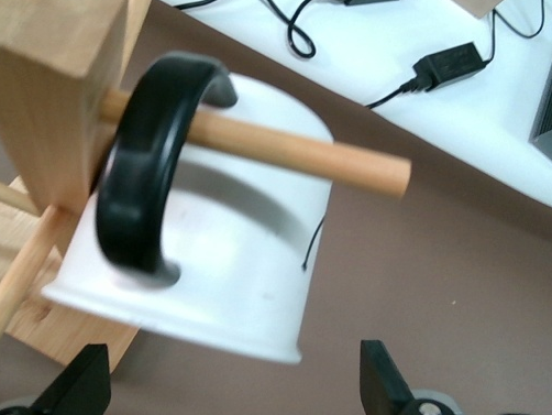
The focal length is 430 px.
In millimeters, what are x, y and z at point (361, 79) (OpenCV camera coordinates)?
(115, -173, 572)

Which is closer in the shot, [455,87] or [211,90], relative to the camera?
[211,90]

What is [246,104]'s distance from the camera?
0.450 feet

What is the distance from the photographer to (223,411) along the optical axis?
38.9cm

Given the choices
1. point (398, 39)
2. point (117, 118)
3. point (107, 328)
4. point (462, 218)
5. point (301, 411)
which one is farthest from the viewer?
point (398, 39)

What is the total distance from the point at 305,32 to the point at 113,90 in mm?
500

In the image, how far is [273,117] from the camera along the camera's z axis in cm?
14.0

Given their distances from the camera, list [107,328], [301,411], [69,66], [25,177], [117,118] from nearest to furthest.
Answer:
[69,66] → [117,118] → [25,177] → [107,328] → [301,411]

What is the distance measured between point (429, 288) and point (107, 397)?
436mm

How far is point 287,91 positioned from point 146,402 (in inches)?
14.07

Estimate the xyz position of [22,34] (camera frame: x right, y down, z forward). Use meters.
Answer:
(-0.045, -0.031, 0.073)

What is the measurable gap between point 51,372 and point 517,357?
0.521 m

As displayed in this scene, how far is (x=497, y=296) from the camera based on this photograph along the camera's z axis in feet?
1.811

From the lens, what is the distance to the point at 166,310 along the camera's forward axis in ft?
0.386

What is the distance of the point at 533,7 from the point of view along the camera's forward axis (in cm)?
78.2

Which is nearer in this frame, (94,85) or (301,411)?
(94,85)

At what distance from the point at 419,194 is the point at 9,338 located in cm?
46.3

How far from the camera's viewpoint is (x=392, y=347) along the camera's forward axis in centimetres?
47.4

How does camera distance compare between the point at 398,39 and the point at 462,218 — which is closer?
the point at 462,218

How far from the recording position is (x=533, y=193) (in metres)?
0.649

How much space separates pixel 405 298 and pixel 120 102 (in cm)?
45.4

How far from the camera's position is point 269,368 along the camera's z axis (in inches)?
16.37

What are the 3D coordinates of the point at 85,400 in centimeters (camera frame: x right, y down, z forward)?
(-5.9, 5.9, 13.1)
